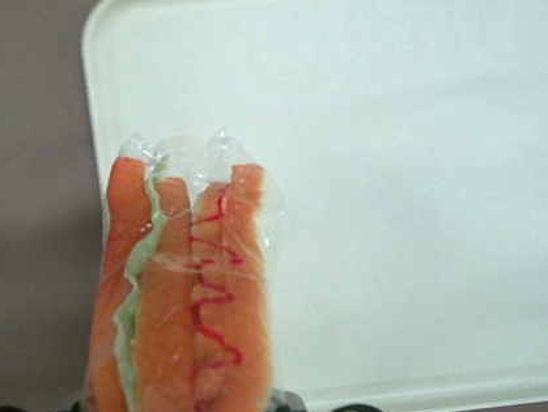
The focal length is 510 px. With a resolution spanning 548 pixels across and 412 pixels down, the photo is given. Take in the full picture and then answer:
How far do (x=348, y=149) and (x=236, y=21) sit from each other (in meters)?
0.097

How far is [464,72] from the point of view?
30.3 cm

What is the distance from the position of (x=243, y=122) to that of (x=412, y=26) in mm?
110

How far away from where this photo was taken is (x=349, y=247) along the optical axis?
309mm

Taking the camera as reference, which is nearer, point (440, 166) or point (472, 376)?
point (440, 166)

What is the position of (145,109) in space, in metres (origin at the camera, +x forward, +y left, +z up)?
(0.284, 0.073, 0.055)

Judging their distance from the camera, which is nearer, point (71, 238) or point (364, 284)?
point (71, 238)

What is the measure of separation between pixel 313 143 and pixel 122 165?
147 mm

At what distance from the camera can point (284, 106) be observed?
29.3cm

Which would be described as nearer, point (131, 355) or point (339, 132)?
point (131, 355)

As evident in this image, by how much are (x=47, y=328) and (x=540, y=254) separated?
11.98 inches

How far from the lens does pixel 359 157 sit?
30.2 centimetres

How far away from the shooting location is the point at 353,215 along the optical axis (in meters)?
0.307

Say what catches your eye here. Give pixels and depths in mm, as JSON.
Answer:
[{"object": "sandwich", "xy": [183, 323], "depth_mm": 114}, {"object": "tray", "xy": [434, 147], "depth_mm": 307}]

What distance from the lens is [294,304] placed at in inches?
12.17

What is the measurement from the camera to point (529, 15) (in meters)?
0.303

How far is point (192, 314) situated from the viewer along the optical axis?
0.381 ft

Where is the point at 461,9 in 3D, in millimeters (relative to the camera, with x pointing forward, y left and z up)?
(298, -106, 112)
